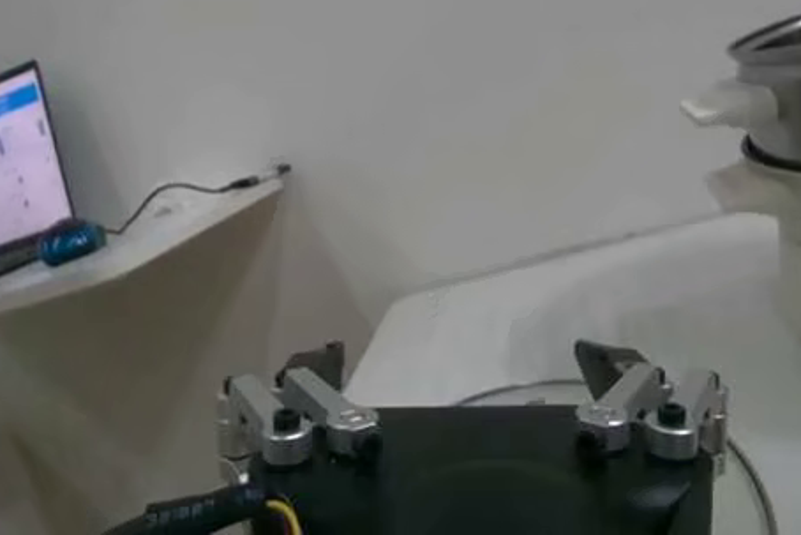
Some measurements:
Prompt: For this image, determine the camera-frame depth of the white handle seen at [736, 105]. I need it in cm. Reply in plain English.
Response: The z-distance from the camera to the white handle seen at [736, 105] is 35.5 cm.

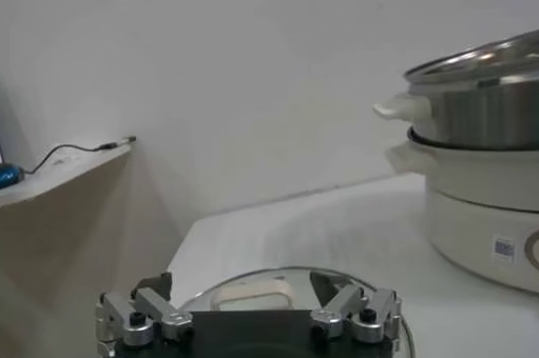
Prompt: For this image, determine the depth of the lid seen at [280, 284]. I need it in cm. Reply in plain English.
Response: The z-distance from the camera to the lid seen at [280, 284] is 33.6 cm.

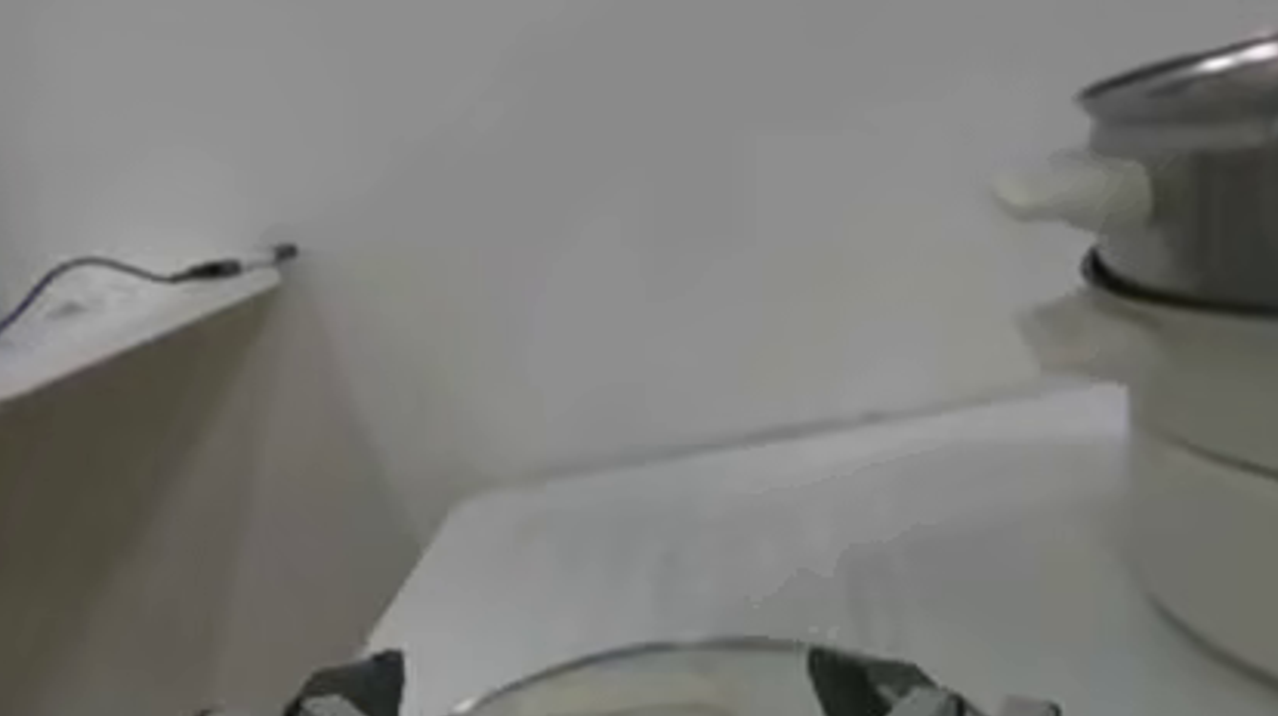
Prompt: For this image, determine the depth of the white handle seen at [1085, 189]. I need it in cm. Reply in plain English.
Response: The z-distance from the camera to the white handle seen at [1085, 189] is 36.3 cm.

